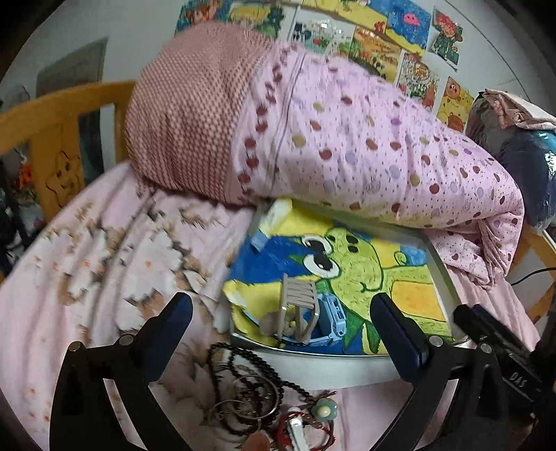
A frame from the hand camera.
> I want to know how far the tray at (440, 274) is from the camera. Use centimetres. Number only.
31.0
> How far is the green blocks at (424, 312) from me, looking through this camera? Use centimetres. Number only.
No green blocks in this image
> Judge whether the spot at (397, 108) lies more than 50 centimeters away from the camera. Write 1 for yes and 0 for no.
0
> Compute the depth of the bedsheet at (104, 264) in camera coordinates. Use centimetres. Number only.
18.8
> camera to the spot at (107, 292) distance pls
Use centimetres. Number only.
16.8
